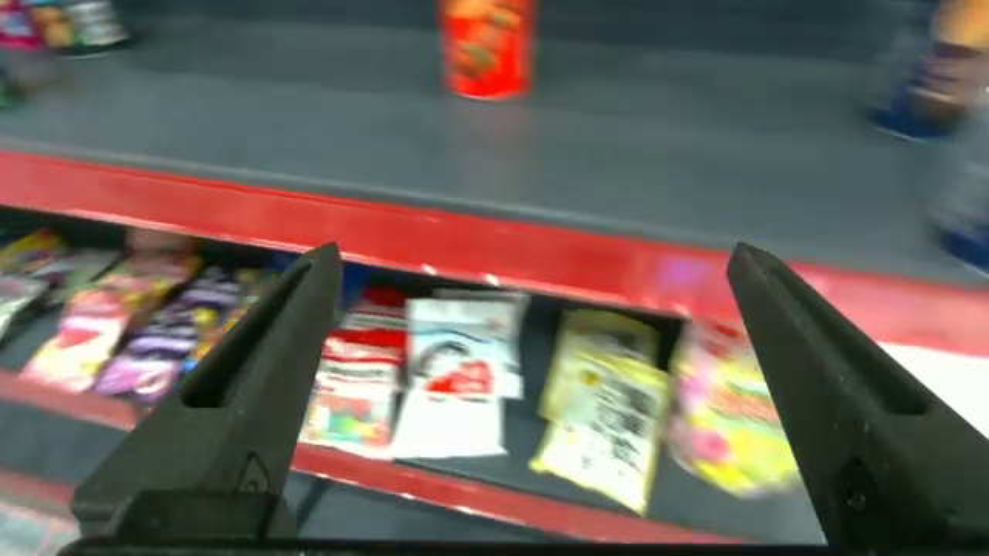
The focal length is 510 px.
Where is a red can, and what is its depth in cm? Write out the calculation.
Pixel: (487, 45)
Edge pixels: (444, 50), (532, 50)
Span in pixels = 532 - 444 = 88 px
Real span ≈ 7.1 cm
Depth = focal length * real span / span in pixels = 510 * 7.1 / 88 = 41.1 cm
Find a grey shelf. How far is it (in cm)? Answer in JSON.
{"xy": [510, 232], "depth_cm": 30.1}
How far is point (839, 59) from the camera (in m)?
0.475
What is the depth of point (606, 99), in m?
0.421
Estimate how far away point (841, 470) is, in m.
0.085
